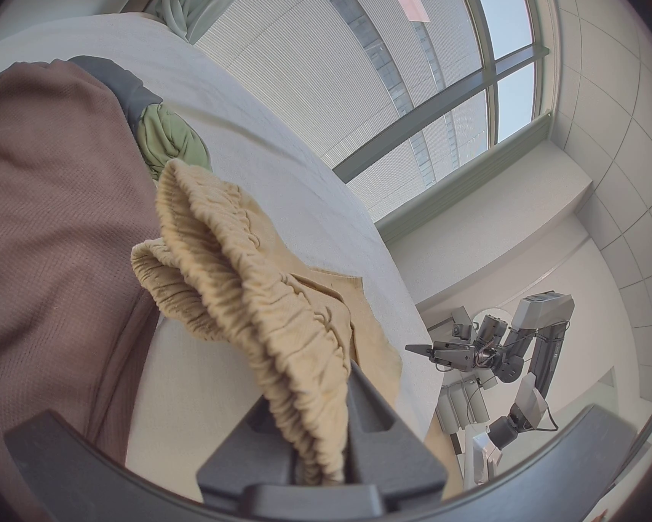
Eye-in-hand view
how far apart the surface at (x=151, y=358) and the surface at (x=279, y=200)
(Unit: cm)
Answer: Close to 34.1 centimeters.
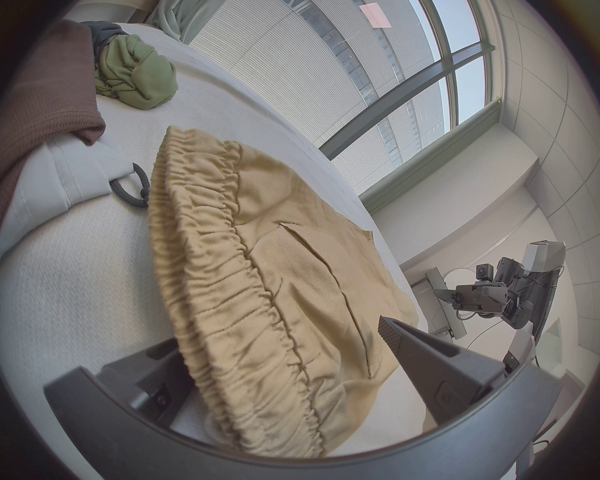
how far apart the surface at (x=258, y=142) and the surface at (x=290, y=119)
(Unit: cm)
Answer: Close to 111.1 centimeters.
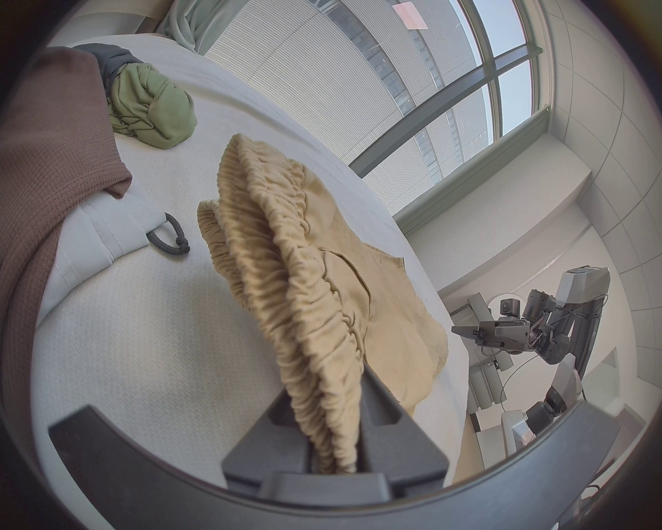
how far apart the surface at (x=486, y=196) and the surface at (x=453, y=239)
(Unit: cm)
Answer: Close to 66.3 centimeters.
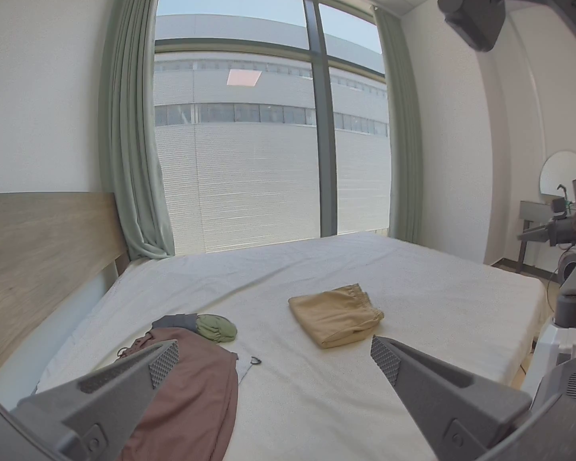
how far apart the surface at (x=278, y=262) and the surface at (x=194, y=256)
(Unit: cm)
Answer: Close to 58.4 centimeters.
